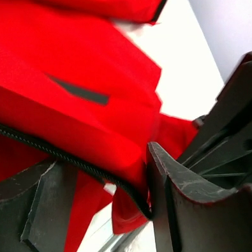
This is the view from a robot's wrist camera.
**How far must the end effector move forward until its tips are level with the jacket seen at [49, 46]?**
6.5 inches

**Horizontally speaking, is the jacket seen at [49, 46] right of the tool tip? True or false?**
False

